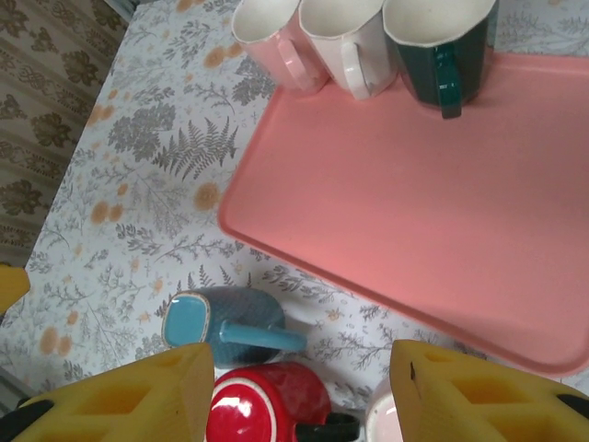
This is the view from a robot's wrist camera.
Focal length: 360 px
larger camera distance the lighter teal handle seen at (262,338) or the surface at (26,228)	surface at (26,228)
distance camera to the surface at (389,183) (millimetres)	364
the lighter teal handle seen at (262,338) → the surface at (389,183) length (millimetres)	194
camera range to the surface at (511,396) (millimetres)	66
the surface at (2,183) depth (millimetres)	633
